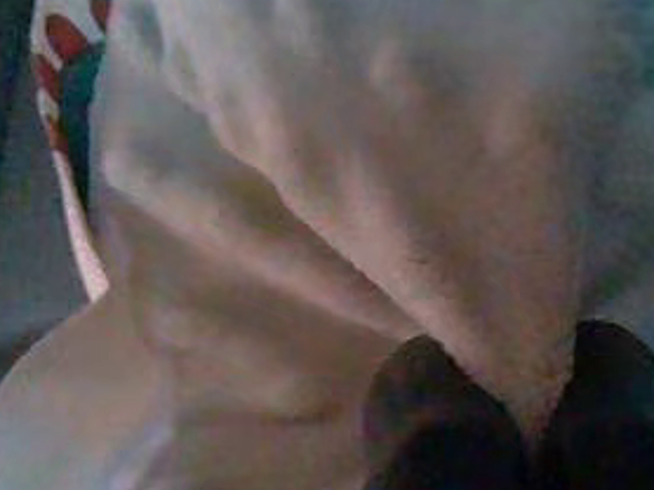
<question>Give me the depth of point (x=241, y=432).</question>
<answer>4.0 in</answer>
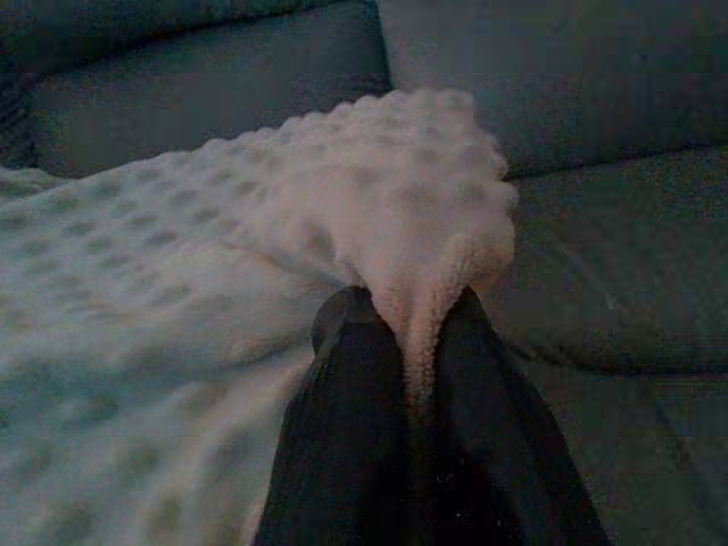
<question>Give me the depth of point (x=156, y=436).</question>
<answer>3.6 in</answer>
